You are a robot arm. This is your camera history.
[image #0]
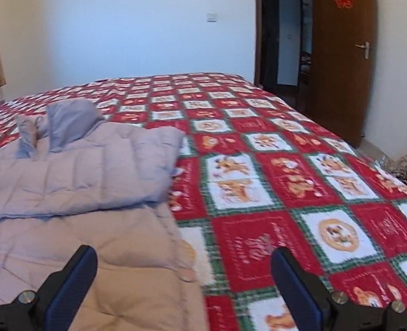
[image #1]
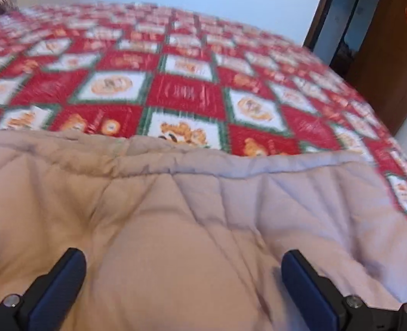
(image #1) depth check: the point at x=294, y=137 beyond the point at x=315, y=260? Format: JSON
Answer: {"estimate": true}
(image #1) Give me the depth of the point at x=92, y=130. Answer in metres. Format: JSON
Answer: {"estimate_m": 0.215}
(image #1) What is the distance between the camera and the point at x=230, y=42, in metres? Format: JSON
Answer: {"estimate_m": 0.607}
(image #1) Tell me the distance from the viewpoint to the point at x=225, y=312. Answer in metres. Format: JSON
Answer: {"estimate_m": 0.078}
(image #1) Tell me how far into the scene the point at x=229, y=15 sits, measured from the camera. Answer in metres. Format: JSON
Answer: {"estimate_m": 1.694}
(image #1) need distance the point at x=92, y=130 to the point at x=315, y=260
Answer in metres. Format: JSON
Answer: {"estimate_m": 0.217}
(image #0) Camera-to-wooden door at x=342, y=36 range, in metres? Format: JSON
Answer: {"estimate_m": 1.770}
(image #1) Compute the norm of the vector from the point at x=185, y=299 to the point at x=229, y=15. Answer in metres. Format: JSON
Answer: {"estimate_m": 2.099}
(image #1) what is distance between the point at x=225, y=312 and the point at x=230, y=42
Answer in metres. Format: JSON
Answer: {"estimate_m": 0.671}
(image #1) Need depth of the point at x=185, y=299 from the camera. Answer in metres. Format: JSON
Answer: {"estimate_m": 0.079}
